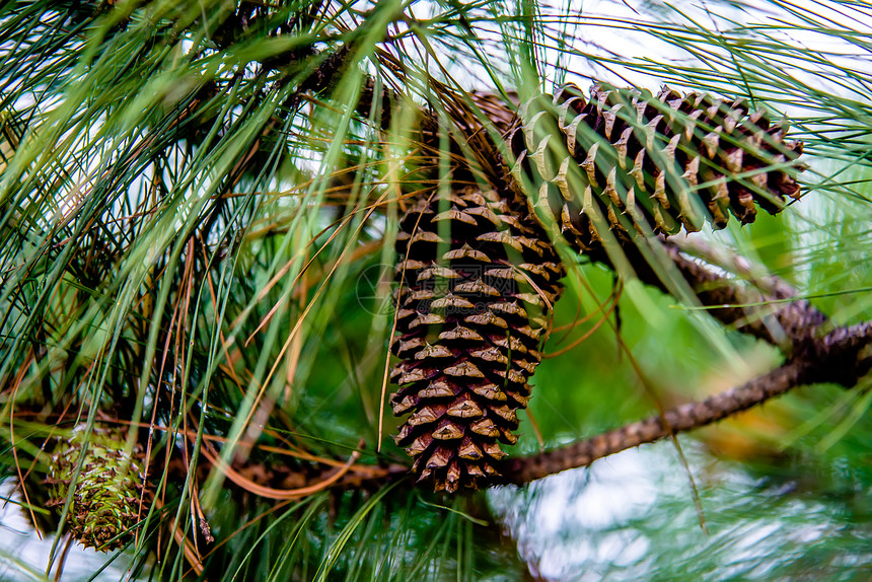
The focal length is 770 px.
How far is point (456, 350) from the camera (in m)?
0.310
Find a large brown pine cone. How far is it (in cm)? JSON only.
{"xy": [466, 330], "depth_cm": 30.3}
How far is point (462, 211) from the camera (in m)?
0.309
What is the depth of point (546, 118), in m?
0.286
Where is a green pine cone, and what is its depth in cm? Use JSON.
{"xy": [99, 488], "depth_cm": 34.4}
